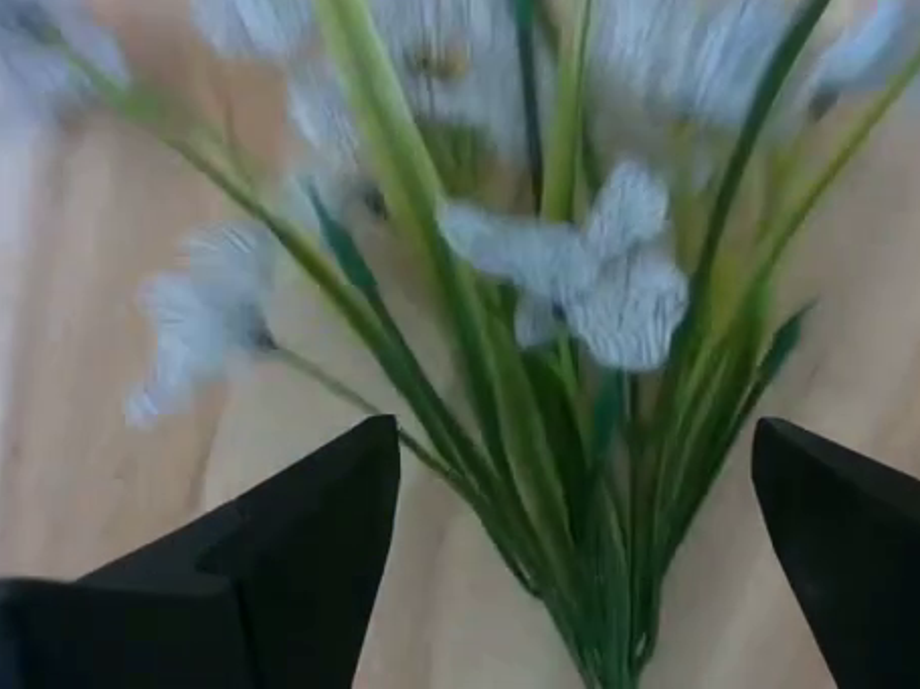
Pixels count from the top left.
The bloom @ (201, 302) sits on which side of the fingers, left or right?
left

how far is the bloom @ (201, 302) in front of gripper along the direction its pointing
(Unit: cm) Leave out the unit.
4.9

